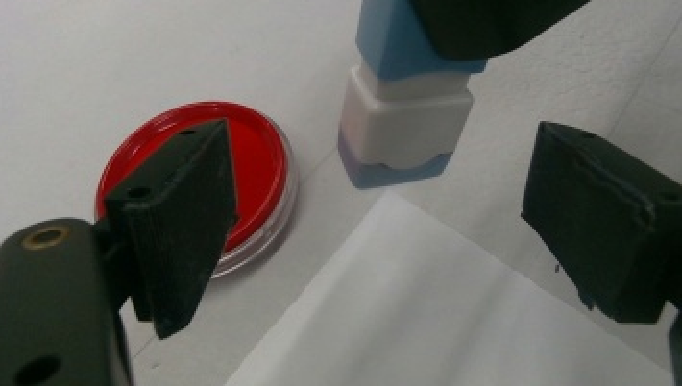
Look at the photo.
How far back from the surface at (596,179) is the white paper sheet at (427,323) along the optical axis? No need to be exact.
Approximately 78 mm.

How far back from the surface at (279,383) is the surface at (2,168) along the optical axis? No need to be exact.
Approximately 61 mm.

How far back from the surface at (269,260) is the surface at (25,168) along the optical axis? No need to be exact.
Approximately 36 mm.

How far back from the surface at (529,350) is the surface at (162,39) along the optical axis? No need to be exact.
Approximately 104 mm.

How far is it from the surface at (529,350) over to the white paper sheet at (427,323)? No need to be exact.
Looks like 34 mm.

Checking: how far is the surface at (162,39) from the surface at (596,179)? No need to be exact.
It's about 240 mm.

